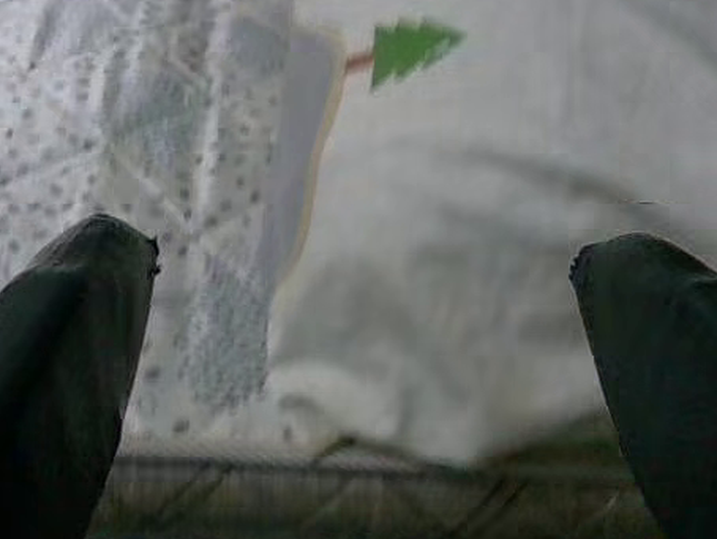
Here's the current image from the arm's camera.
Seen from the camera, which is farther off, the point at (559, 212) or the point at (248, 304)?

point at (248, 304)

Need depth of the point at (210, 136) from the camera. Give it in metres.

0.45

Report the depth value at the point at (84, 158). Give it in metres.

0.41

